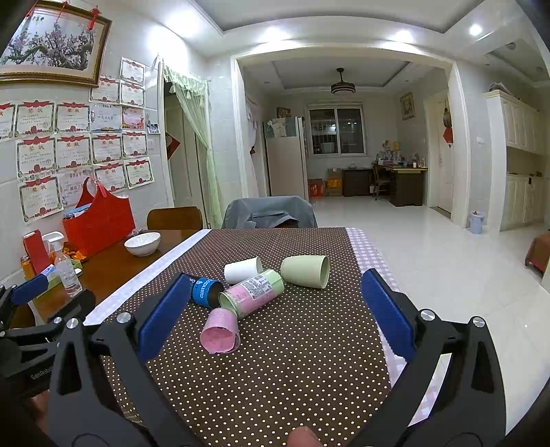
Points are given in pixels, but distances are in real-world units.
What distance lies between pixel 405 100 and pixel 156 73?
15.243 feet

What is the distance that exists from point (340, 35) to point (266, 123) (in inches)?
89.08

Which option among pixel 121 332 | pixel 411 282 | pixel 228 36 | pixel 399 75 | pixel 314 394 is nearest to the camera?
pixel 121 332

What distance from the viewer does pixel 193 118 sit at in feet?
6.585

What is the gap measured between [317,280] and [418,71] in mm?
4139

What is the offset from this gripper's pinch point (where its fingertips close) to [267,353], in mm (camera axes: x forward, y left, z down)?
(175, 16, 202)

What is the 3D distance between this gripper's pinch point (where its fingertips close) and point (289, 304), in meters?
0.344

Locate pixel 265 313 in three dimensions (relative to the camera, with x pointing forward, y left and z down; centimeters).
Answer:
(41.0, 2.3, 21.1)

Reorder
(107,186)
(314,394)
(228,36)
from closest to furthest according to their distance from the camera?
1. (314,394)
2. (107,186)
3. (228,36)

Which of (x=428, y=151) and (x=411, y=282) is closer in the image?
(x=411, y=282)

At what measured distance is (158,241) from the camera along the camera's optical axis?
0.763 m

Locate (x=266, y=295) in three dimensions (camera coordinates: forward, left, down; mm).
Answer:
(413, 19, 168)

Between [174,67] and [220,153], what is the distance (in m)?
1.227

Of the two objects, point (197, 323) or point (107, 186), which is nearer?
point (197, 323)

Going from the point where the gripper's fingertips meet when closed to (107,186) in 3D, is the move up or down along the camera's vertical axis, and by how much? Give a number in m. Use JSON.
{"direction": "up", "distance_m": 0.204}

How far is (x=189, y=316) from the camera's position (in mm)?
400

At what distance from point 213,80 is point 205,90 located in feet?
0.658

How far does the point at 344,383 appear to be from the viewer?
223 mm

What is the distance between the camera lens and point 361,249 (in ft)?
2.135

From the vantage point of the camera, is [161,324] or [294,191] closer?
[161,324]

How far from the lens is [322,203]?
4.331 meters

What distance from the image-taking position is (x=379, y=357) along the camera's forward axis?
25.3cm

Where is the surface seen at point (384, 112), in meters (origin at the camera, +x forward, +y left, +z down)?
(4.278, -2.640, -2.439)

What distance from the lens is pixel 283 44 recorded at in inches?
80.42

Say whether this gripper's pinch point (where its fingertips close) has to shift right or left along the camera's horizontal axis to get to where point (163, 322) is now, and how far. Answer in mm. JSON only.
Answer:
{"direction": "left", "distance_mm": 52}

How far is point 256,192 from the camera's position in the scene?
305.0cm

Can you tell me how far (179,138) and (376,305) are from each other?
2767mm
